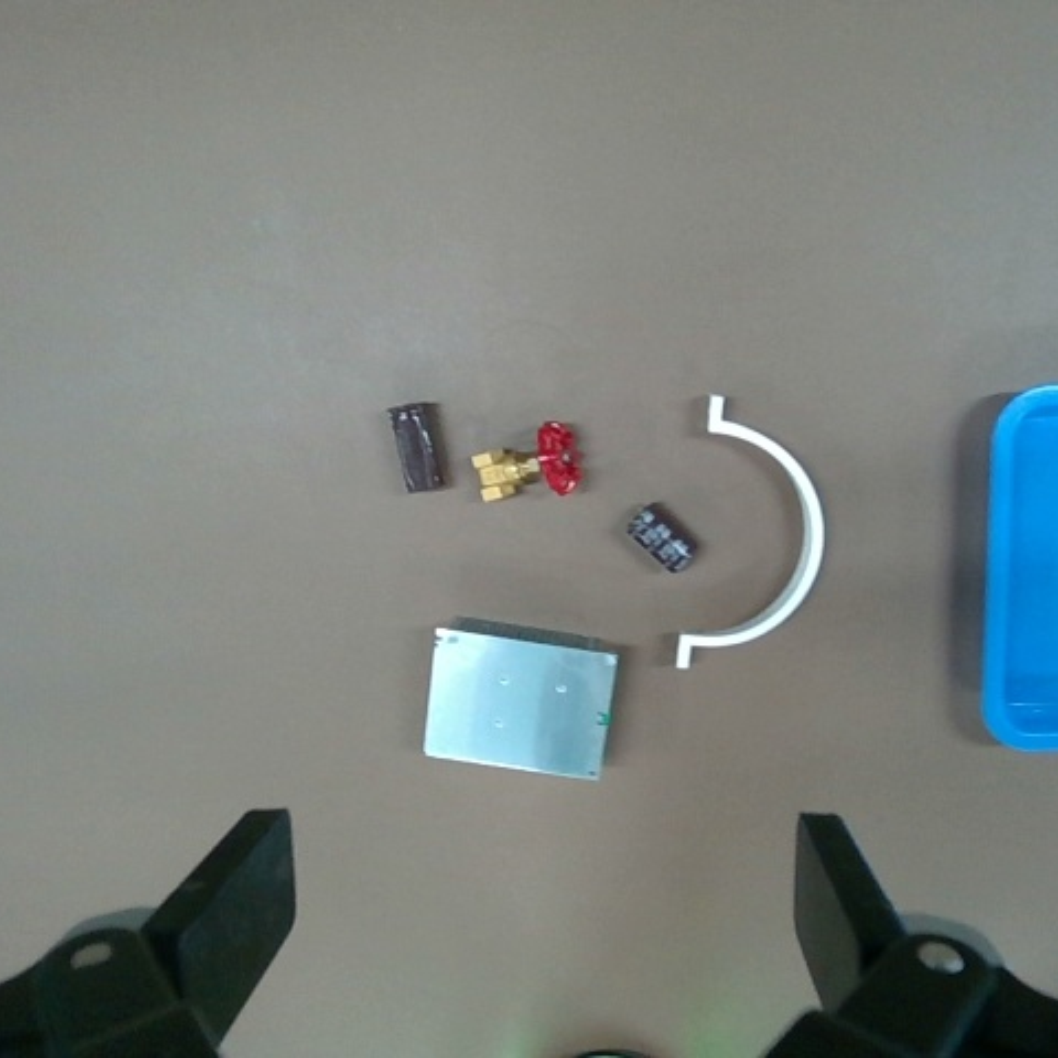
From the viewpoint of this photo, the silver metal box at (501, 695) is 0.617 metres away.
